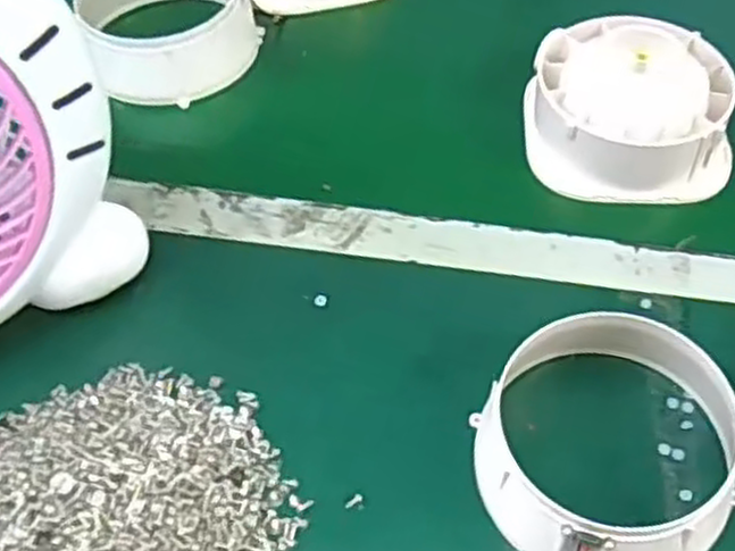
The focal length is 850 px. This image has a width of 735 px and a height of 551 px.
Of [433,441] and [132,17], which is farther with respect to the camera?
[132,17]

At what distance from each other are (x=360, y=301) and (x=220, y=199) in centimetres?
12.1

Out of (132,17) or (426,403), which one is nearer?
(426,403)

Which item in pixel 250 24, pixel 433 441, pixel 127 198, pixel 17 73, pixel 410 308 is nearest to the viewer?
pixel 17 73

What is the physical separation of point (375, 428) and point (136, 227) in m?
0.180

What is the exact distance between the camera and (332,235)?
0.529m

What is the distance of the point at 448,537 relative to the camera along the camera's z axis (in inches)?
16.06

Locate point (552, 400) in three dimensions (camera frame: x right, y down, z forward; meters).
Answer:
(0.100, 0.067, 0.451)

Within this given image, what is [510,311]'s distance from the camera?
1.591 ft

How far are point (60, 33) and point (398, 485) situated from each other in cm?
26.7

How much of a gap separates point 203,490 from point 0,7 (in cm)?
23.6

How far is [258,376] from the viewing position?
471 millimetres

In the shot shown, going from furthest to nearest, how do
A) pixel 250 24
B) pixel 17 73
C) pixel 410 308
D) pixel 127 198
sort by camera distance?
pixel 250 24 > pixel 127 198 > pixel 410 308 > pixel 17 73

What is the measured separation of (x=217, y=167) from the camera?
0.656 m

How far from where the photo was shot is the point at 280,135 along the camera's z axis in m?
0.661

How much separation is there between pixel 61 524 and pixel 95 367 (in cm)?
11.3

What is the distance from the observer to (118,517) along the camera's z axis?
15.99 inches

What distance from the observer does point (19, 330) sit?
48.8 cm

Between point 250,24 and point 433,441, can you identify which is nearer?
point 433,441

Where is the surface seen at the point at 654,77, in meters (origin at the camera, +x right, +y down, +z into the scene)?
(0.187, -0.128, 0.536)

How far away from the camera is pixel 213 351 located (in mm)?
484

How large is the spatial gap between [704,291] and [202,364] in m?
0.289

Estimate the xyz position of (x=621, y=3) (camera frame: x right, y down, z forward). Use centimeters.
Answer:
(24.7, -26.4, 80.3)
